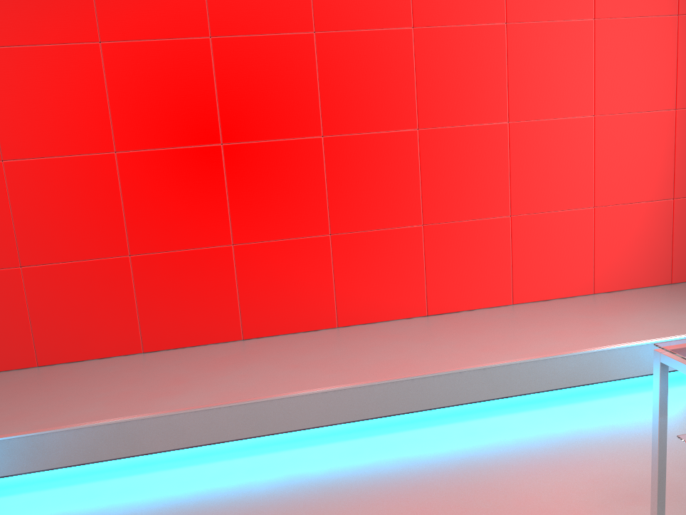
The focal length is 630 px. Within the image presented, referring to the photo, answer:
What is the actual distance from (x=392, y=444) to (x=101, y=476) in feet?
3.83

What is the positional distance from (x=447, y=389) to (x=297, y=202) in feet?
3.93

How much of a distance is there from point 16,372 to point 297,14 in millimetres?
2190

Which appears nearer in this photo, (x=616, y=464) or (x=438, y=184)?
(x=616, y=464)

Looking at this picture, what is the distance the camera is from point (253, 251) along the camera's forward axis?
319 centimetres

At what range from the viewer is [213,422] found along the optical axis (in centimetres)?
247

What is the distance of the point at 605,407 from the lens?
277cm

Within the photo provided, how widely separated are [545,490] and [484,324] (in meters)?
1.14

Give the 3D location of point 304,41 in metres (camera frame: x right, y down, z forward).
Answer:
(-0.19, -1.05, 3.06)

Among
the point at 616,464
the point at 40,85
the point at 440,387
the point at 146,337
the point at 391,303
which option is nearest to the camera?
the point at 616,464

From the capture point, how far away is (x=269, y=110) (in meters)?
3.09

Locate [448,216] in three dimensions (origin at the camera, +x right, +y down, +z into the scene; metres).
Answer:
(0.56, -0.22, 3.37)

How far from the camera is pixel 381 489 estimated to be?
226 cm

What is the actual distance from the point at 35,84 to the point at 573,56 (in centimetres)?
268

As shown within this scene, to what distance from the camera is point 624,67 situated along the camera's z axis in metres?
3.42

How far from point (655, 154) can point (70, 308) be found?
127 inches

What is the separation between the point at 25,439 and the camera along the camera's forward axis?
2.34 meters

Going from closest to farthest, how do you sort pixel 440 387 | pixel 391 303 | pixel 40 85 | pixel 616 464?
pixel 616 464, pixel 440 387, pixel 40 85, pixel 391 303

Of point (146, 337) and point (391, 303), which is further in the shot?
point (391, 303)

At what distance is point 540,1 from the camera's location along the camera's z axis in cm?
326

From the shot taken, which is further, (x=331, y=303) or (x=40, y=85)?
(x=331, y=303)

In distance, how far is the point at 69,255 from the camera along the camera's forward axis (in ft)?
9.89

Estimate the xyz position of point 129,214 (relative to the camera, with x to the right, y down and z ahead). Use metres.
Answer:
(-1.03, -0.21, 3.04)
